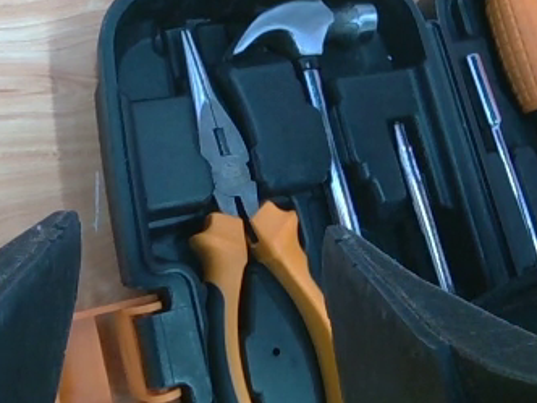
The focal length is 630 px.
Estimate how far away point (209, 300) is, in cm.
21.3
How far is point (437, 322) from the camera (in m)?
0.087
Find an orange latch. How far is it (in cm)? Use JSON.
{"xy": [104, 389], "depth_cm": 21.3}
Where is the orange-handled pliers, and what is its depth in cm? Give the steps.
Pixel: (269, 227)
Endpoints: (191, 246), (295, 215)
Apparent span = √((295 − 191)² + (246 − 215)²) = 109 px
Physical span ≈ 4.1 cm
Depth = focal length × physical span ÷ apparent span = 630 × 4.1 ÷ 109 = 23.7 cm
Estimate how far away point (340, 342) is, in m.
0.127
